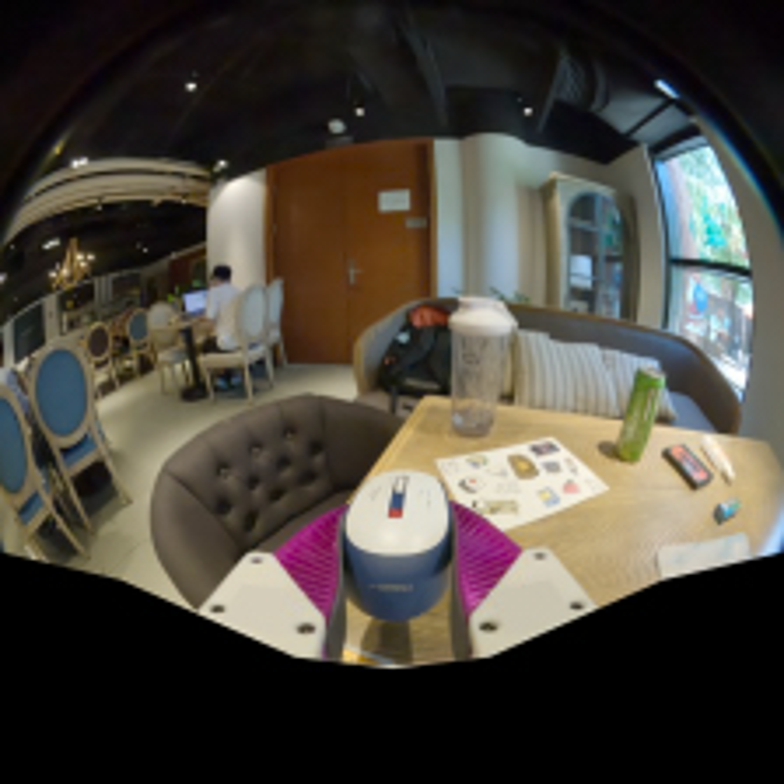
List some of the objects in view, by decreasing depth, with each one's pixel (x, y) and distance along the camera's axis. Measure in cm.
1. blue upholstered chair: [141, 348], 327.9 cm
2. glass door cabinet: [589, 229], 188.7 cm
3. black backpack: [418, 362], 125.7 cm
4. striped pillow: [547, 372], 110.1 cm
5. striped pillow: [621, 365], 108.9 cm
6. brown leather armchair: [250, 481], 60.2 cm
7. clear plastic bottle: [481, 330], 41.7 cm
8. white sticker sheet: [509, 488], 36.7 cm
9. green bottle: [642, 414], 35.2 cm

